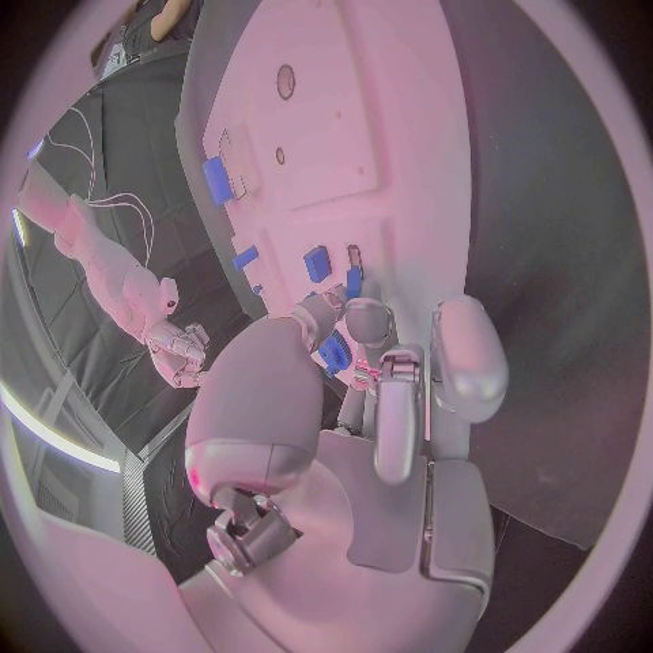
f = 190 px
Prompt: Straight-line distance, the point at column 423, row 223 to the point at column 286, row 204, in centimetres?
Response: about 12.6 centimetres

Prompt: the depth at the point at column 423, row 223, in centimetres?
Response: about 9.1 centimetres

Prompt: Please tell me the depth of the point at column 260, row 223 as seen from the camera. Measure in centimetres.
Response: about 23.0 centimetres

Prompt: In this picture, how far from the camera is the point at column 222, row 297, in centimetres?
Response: about 115.2 centimetres

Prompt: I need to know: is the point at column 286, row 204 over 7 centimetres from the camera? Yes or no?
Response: yes

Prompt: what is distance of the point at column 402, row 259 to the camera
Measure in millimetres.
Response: about 114 millimetres

